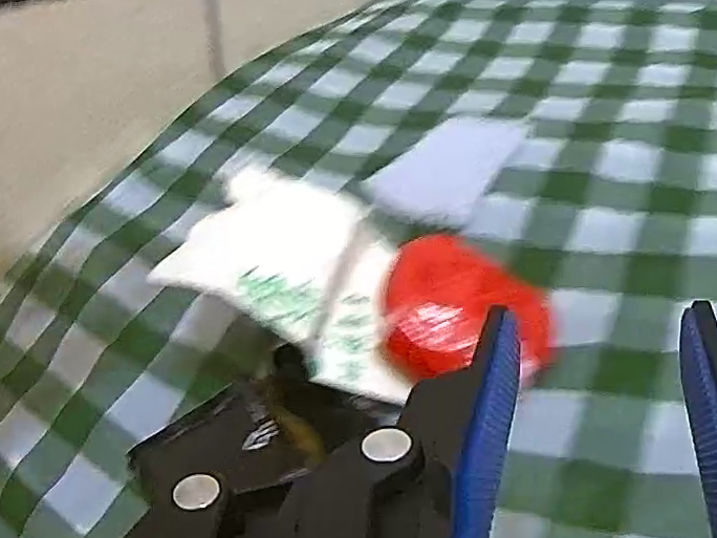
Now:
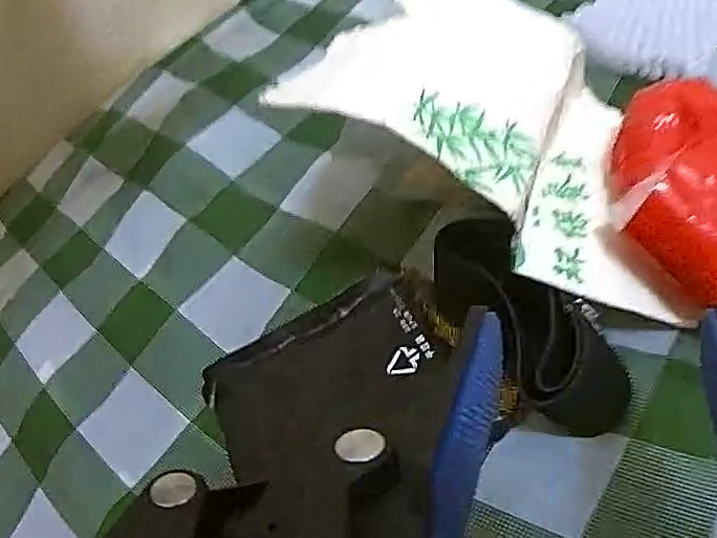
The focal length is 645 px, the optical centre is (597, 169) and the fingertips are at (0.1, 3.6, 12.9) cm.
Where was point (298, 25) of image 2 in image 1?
[177, 184]
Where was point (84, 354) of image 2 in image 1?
[43, 445]
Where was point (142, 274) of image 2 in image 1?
[79, 385]
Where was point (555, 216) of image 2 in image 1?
[342, 340]
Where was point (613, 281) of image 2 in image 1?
[383, 382]
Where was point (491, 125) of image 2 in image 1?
[289, 286]
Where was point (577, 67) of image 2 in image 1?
[362, 229]
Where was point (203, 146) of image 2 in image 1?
[114, 287]
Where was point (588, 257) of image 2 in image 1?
[367, 365]
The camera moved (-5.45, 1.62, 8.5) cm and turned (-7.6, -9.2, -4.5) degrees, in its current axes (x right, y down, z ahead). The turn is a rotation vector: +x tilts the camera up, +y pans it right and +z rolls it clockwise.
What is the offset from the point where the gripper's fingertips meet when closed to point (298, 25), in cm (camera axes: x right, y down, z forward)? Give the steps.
In image 1: (177, 184)
Lens distortion: too large to triangulate
Depth ≈ 30.4 cm
Right of the camera ≈ -15.6 cm
Down from the camera ≈ -7.5 cm
Offset = (right, down, depth) - fingertips = (-15.6, -7.5, 30.4) - (0.1, 3.6, 12.9) = (-15.7, -11.1, 17.5) cm
Between the fingers? no
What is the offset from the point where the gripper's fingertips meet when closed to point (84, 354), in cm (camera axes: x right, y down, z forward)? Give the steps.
In image 1: (43, 445)
Lens distortion: too large to triangulate
Depth ≈ 16.4 cm
Right of the camera ≈ -17.8 cm
Down from the camera ≈ 6.4 cm
Offset = (right, down, depth) - fingertips = (-17.8, 6.4, 16.4) - (0.1, 3.6, 12.9) = (-17.9, 2.8, 3.5) cm
Between the fingers? no
